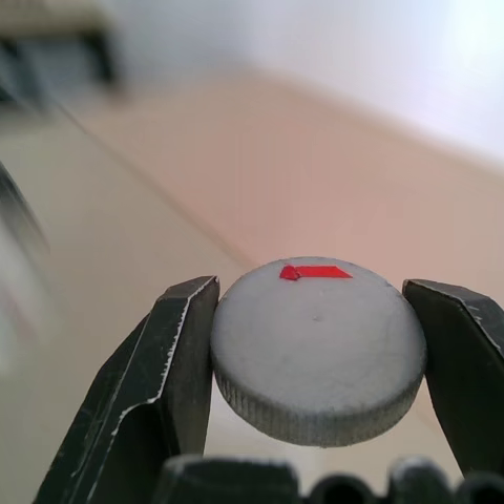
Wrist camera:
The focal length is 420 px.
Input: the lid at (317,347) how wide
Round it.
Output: approx. 4 centimeters
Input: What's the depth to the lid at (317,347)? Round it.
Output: approx. 8 centimeters
